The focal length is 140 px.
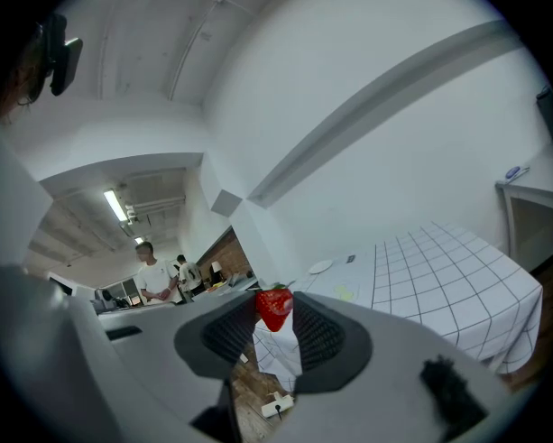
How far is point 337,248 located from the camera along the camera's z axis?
897 millimetres

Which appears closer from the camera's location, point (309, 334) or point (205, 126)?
point (309, 334)

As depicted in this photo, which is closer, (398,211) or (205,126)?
(398,211)

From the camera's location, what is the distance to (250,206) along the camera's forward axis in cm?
119.6

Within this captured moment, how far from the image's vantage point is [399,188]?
1.870 feet

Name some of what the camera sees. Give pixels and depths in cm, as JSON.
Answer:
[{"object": "red strawberry", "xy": [275, 309], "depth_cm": 10.7}]

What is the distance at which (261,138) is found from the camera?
0.914 metres

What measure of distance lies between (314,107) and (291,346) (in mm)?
1062

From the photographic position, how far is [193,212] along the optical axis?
8.329ft

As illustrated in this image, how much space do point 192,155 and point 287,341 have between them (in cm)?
162.0

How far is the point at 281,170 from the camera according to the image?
1008 mm

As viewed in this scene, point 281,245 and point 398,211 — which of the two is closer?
point 398,211

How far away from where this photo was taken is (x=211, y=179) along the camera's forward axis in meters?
1.196

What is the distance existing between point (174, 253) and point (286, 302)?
6.114m

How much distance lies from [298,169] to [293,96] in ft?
1.590

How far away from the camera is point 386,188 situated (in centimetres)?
61.5

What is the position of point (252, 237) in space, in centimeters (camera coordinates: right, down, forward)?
(-22.3, 14.9, 123.2)

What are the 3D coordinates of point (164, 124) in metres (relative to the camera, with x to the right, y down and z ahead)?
(-1.239, -1.086, 1.062)
